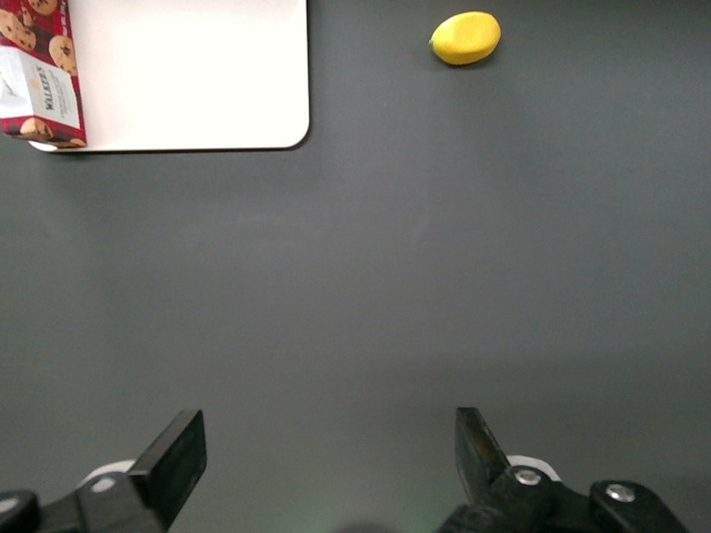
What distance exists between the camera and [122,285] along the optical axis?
0.593 m

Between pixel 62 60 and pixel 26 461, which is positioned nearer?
pixel 62 60

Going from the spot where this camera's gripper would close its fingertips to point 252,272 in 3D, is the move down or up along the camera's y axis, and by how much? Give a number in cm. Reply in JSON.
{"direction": "up", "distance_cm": 5.2}

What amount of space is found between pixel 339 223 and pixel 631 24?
1.495 feet

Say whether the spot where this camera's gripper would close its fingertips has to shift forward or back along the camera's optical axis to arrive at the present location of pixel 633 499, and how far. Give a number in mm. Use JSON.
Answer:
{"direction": "back", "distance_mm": 72}

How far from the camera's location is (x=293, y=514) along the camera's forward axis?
2.067 feet

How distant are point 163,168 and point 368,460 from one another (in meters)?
0.496

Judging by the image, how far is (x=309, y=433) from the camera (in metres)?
0.615

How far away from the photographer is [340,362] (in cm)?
60.4

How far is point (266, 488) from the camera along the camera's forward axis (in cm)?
62.5

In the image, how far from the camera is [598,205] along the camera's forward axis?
57.8cm

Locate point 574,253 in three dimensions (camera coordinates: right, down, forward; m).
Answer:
(0.295, -0.025, 0.586)

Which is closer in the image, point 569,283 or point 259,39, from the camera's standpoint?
point 259,39

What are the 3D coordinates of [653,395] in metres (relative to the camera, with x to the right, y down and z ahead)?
(0.419, 0.175, 0.607)

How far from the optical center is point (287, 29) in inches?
21.70

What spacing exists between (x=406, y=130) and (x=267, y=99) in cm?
18.6

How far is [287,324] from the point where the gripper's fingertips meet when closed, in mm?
443

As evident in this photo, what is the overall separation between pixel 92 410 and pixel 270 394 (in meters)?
0.257

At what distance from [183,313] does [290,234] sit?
0.609 feet

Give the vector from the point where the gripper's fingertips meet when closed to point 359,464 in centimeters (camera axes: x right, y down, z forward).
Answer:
(1.3, 22.6, 45.7)

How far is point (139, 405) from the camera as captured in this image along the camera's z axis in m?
0.612

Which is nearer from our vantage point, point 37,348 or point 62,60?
point 62,60

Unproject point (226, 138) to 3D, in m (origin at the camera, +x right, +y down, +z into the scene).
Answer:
(-0.175, -0.177, 0.568)

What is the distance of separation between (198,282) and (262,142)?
209mm

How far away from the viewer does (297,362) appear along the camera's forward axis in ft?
1.981
